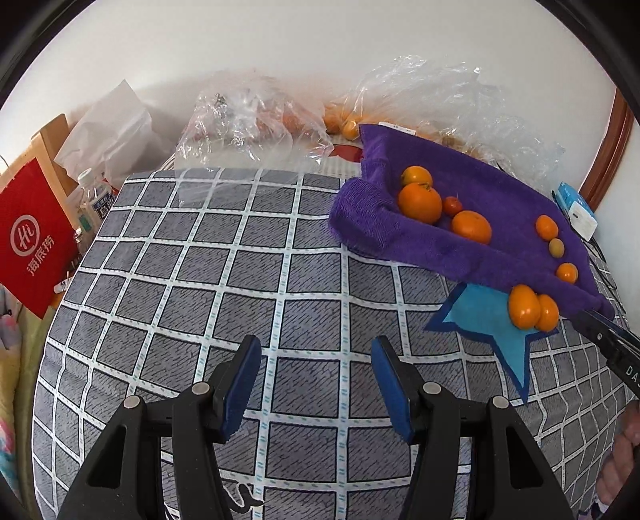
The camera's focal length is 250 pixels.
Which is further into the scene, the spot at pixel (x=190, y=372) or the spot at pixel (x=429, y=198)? The spot at pixel (x=429, y=198).
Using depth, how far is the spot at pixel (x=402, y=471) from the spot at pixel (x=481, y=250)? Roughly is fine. 16 centimetres.
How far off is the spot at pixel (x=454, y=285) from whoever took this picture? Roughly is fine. 18 centimetres.
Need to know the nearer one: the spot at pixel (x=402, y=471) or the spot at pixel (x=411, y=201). The spot at pixel (x=402, y=471).
